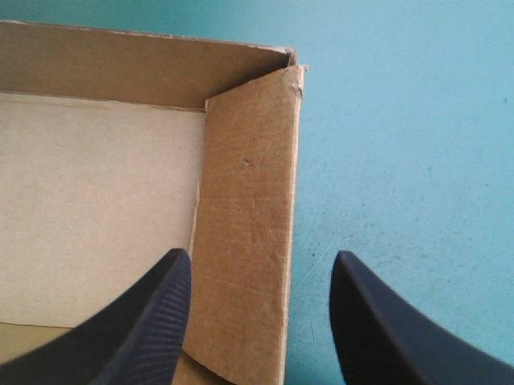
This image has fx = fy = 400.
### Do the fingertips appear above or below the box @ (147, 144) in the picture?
In the picture, the fingertips are below the box @ (147, 144).

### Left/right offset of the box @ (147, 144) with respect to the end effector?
About 8.7 centimetres left, I think.

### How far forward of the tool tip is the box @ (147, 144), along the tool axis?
Approx. 19.7 centimetres.

